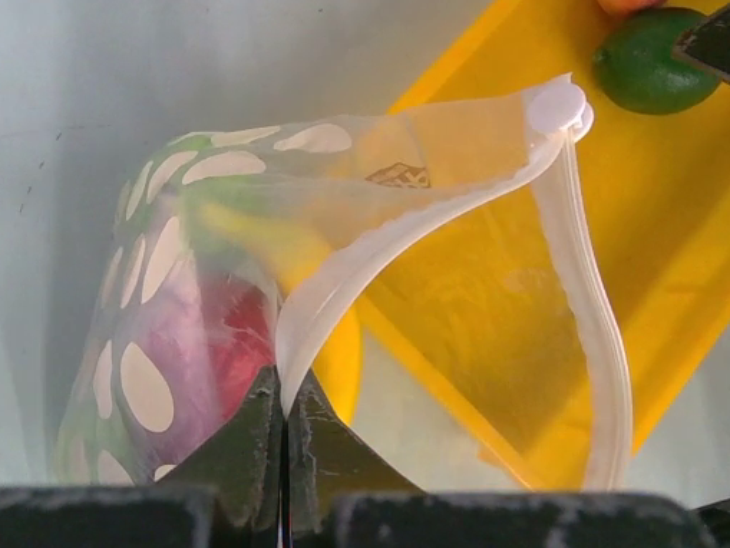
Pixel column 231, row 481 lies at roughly 0.078 metres from the camera.
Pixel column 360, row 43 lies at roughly 0.401 metres from the camera.
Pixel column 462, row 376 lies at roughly 0.408 metres from the camera.
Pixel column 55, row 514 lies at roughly 0.031 metres from the camera.
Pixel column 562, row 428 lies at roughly 0.424 metres from the camera.
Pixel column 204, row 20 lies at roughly 0.365 metres from the camera.
